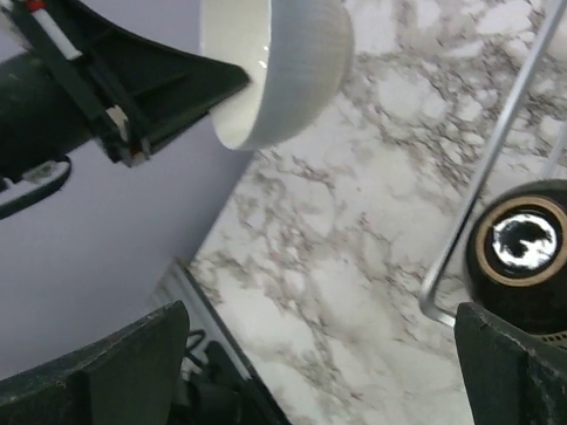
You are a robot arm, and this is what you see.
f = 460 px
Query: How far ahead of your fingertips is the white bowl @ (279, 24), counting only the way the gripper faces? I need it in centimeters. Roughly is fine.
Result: ~13 cm.
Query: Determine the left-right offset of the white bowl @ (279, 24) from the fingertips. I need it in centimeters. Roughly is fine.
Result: 2 cm left.
